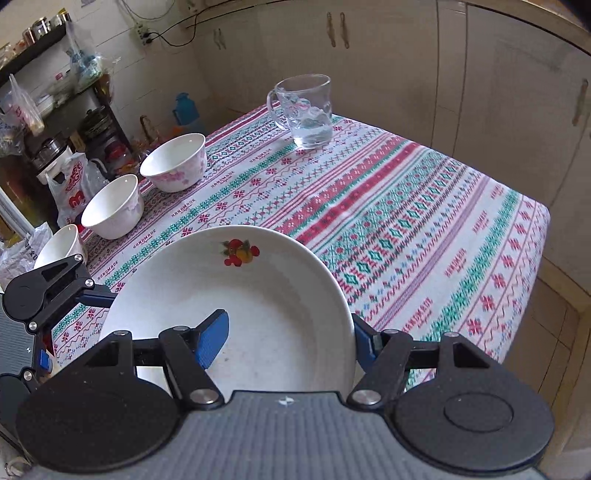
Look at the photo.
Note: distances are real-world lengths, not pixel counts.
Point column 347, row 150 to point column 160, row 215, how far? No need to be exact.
Roughly 28cm

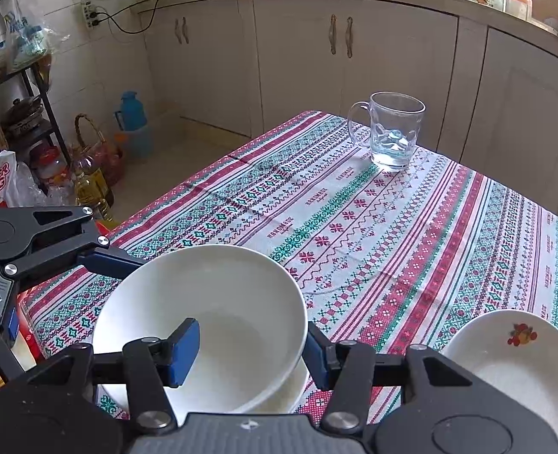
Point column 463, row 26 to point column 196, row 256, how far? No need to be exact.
Roughly 93cm

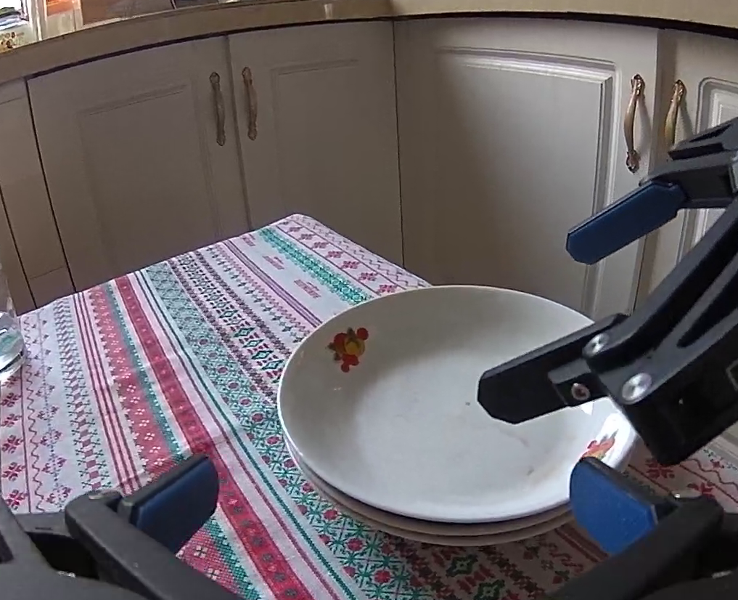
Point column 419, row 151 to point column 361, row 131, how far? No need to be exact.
Roughly 14cm

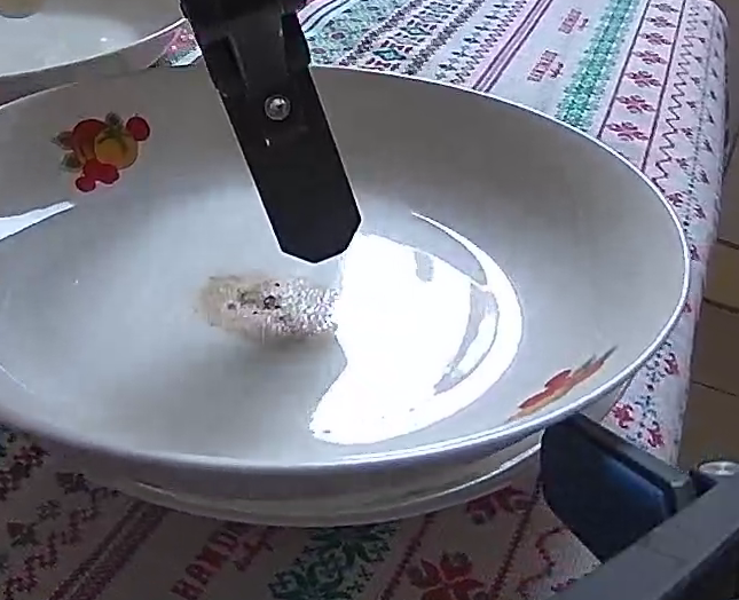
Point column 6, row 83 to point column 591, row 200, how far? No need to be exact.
Roughly 21cm

